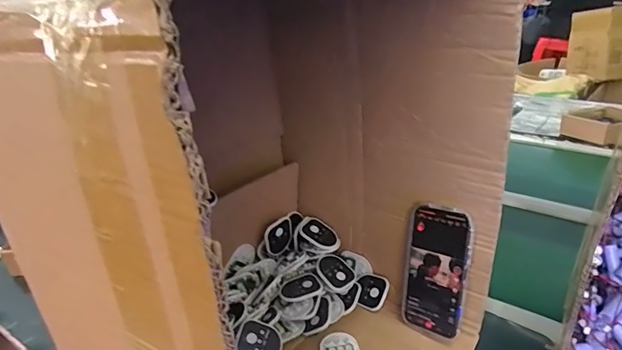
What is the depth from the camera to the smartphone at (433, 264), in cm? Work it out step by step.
Edges: (443, 207), (430, 333)
True size across the view: about 16.1 cm
Apparent size = sqrt((443 - 430)^2 + (333 - 207)^2) = 127 px
Focal length: about 440 px
Depth = focal length * true size / apparent size = 440 * 16.1 / 127 = 55.8 cm
